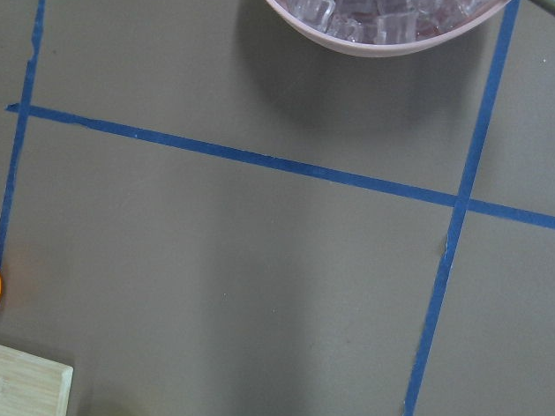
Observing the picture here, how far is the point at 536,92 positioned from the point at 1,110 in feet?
1.545

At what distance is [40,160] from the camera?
1.251 ft

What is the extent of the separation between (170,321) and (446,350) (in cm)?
24.3

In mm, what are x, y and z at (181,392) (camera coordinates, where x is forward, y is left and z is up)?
(377, 89, -171)

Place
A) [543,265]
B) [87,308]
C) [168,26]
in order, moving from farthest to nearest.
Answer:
[87,308] → [168,26] → [543,265]

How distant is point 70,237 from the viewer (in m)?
0.382

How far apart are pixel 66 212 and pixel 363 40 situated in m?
0.300

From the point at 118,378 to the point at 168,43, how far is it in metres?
0.311

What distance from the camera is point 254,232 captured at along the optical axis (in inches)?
14.16

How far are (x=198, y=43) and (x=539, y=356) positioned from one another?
0.391m

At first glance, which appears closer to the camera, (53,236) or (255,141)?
(255,141)

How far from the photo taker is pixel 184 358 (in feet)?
1.228

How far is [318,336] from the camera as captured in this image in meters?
0.358

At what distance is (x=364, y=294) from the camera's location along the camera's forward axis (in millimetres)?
351

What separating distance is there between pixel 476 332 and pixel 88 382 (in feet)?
1.162

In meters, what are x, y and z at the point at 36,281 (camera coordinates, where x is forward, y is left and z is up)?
(0.389, 0.229, -0.070)

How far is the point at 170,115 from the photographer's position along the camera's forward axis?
363 mm

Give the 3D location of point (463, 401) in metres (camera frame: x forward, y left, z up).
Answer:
(0.345, -0.158, -0.164)

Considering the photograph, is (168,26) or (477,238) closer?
(477,238)

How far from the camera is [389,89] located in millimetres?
338

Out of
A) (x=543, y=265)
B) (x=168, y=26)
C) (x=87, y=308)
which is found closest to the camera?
(x=543, y=265)

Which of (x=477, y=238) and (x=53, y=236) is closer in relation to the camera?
(x=477, y=238)

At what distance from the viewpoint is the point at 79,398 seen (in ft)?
1.279
